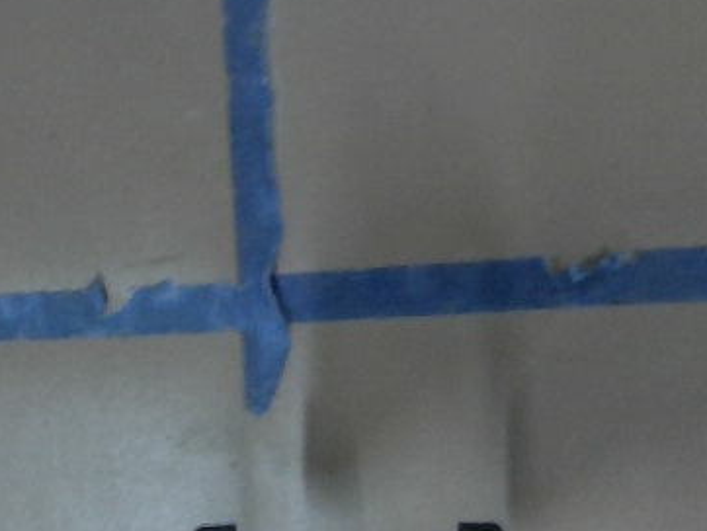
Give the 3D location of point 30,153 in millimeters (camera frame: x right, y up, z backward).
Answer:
(-68, 24, -185)

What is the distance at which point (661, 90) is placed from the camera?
170mm

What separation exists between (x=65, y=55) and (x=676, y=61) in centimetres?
12.0

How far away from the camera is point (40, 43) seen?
0.600ft

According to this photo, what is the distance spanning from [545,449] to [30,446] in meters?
0.107

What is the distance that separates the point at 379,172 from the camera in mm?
177

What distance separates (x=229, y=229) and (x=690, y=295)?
3.49 inches

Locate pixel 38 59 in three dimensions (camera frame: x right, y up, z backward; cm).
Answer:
(-6.6, 4.3, -18.3)

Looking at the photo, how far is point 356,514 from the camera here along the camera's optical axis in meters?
0.183

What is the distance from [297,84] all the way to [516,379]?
0.072 meters

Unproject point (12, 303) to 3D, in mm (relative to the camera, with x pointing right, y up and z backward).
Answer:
(-72, -8, -188)

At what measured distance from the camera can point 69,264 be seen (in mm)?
186

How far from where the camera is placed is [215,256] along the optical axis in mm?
182

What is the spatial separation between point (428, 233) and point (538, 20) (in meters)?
0.045

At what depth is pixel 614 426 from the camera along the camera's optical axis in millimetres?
176

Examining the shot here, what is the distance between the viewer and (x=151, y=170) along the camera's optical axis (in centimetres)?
18.2

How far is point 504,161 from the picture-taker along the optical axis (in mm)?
174

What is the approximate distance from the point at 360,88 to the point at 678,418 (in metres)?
0.087
